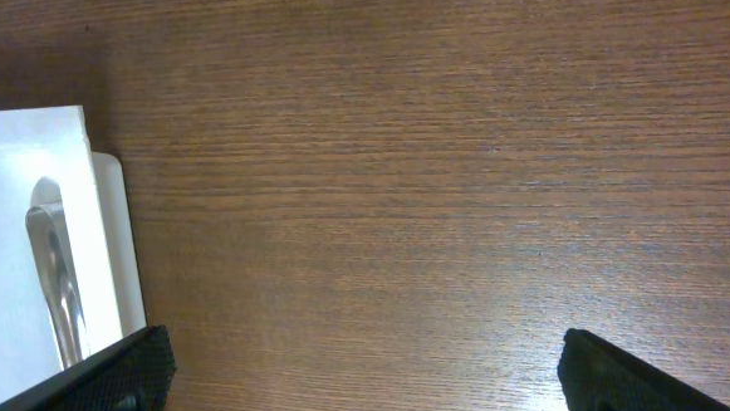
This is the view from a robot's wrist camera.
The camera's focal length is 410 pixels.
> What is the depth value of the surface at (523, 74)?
17.8 cm
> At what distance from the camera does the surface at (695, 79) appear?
16.7 cm
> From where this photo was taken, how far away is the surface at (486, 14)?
17.5 cm
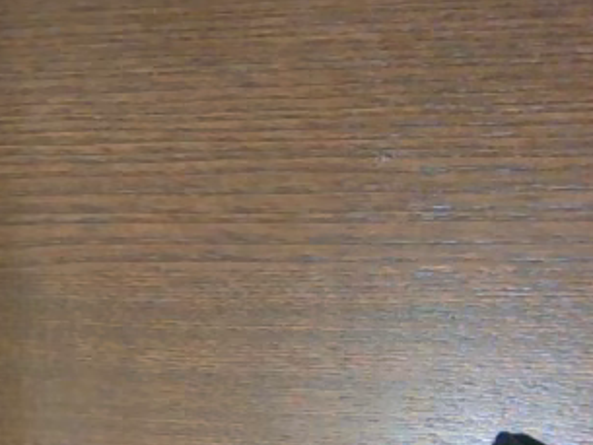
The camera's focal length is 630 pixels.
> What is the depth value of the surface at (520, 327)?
20.4 cm
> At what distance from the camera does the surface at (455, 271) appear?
20.1 cm
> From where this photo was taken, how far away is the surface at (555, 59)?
19.1 cm
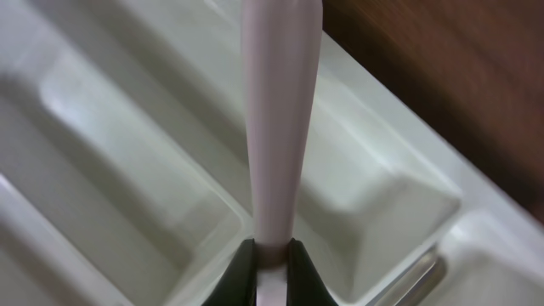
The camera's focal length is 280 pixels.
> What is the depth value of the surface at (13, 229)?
24.3 cm
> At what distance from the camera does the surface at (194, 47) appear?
22.2 cm
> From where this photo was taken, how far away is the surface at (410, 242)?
17.3 cm
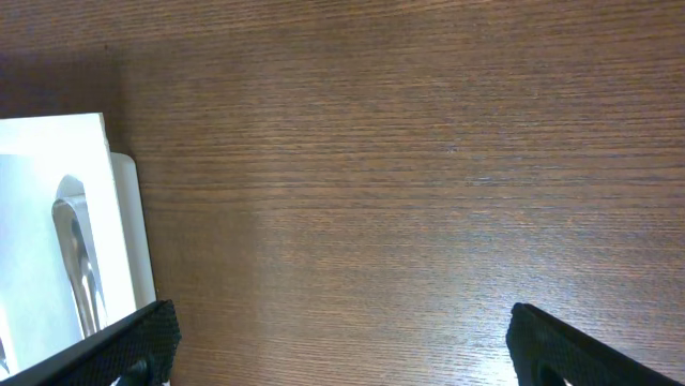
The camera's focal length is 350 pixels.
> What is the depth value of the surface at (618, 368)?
6.0 cm
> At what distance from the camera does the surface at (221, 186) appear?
21.4 cm
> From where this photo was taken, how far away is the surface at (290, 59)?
19.3 cm
